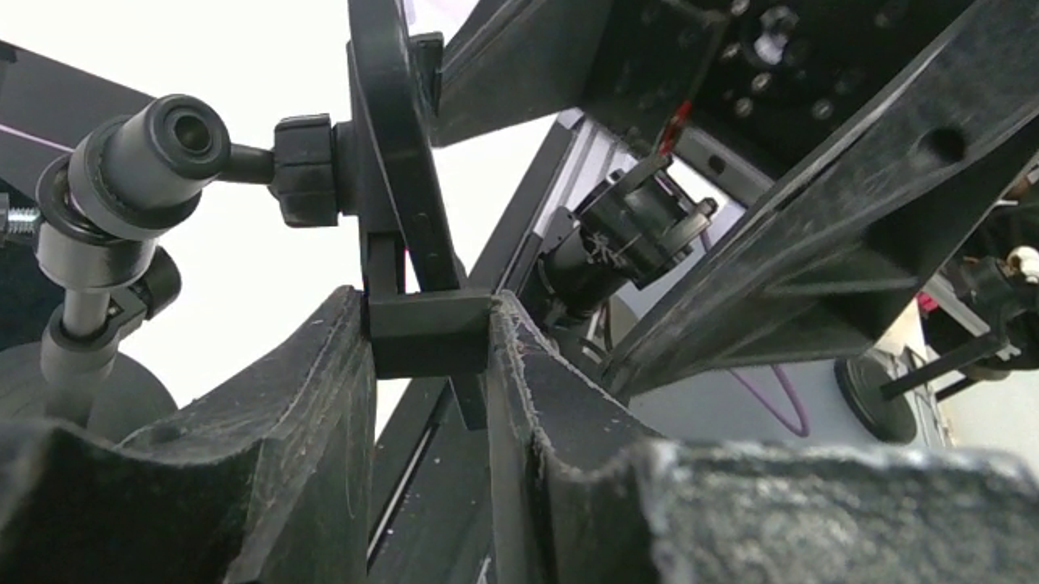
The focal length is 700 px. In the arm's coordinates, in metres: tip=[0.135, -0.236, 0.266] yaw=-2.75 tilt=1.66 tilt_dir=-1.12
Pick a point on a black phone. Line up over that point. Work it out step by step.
Black phone: at (5, 84)
Spot straight below the gripper: below the image
Offset right in the image: about -0.169 m
Offset up in the image: about 0.262 m
Image right, in the arm's axes = (cos(yaw), sin(yaw)) = (cos(-2.75), sin(-2.75)) = (-0.924, -0.382)
Image up, in the arm's axes = (-sin(yaw), cos(yaw)) = (0.382, -0.924)
Move = offset right * image right + offset up * image up = -0.169 * (-0.924, -0.382) + 0.262 * (0.382, -0.924) = (0.256, -0.178) m
Target = tip + move = (0.135, -0.236) + (0.256, -0.178) = (0.391, -0.414) m
Length of the move = sqrt(0.256^2 + (-0.178)^2) = 0.312 m
Already lined up (within 0.02 m)? 0.312 >= 0.02, so no
